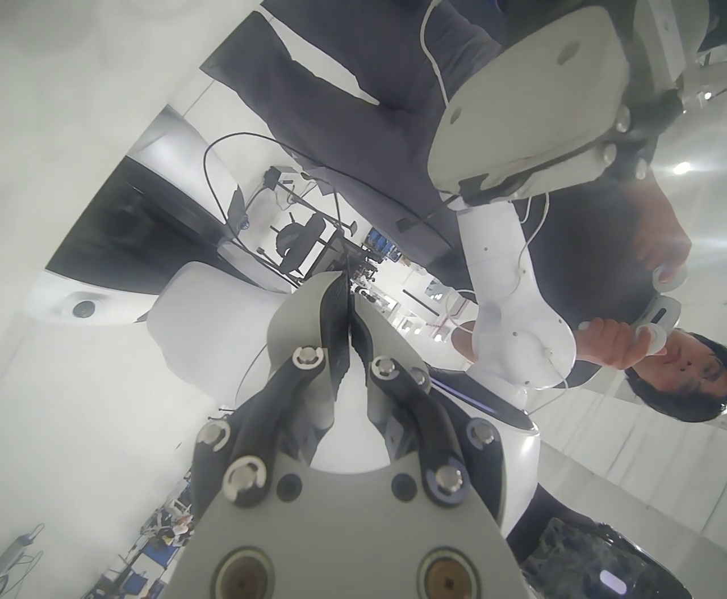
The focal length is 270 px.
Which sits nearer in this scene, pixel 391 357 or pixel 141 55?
pixel 391 357

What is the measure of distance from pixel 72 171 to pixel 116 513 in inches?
151.26

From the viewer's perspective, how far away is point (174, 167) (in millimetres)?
627

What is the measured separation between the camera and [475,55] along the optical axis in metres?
0.437

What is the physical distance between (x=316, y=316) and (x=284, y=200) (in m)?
2.006

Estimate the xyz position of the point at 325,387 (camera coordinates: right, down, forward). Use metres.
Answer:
(-0.009, 0.028, 0.087)

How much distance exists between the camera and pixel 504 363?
1.355 feet

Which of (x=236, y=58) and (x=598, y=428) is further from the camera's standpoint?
(x=598, y=428)

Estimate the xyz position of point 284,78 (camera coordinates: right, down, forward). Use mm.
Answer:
(-167, -532, 632)

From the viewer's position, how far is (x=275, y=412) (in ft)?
0.237

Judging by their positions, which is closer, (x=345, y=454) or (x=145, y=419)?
(x=345, y=454)

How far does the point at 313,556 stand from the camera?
0.048 m

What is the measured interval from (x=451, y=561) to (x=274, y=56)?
915 millimetres

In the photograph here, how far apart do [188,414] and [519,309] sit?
317.9cm

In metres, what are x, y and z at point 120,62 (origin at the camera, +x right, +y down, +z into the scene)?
(-0.146, -0.148, 0.153)

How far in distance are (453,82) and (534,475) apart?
0.647 m

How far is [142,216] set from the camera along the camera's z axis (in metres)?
0.696

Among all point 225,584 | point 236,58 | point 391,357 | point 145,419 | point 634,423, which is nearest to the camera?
point 225,584

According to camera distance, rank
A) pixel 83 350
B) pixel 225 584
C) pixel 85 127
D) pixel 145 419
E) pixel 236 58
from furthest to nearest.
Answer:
1. pixel 145 419
2. pixel 83 350
3. pixel 236 58
4. pixel 85 127
5. pixel 225 584

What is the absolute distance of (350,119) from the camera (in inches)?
22.63

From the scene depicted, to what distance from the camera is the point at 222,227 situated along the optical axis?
2.993ft

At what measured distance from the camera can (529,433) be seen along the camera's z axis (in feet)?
1.192

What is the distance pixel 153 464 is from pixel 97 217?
3.075 meters
